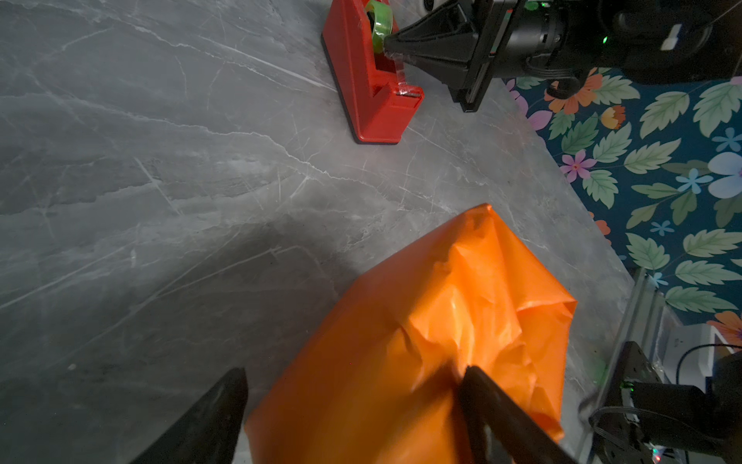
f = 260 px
Prompt: How far to the side of the end effector does the red tape dispenser seen at x=380, y=100 lie? (Unit: centimetres)
Response: Right 2.0 cm

Prompt: Teleop check: in the wrist view, should I jog up or down to line up with the red tape dispenser seen at x=380, y=100, and how far?
a. down 8.1 cm
b. up 8.1 cm
Response: b. up 8.1 cm

Prompt: Please estimate how far the red tape dispenser seen at x=380, y=100 lies ahead of the gripper tips along its pointing axis.
a. 10.7 cm
b. 21.0 cm
c. 5.5 cm
d. 2.8 cm
Response: b. 21.0 cm

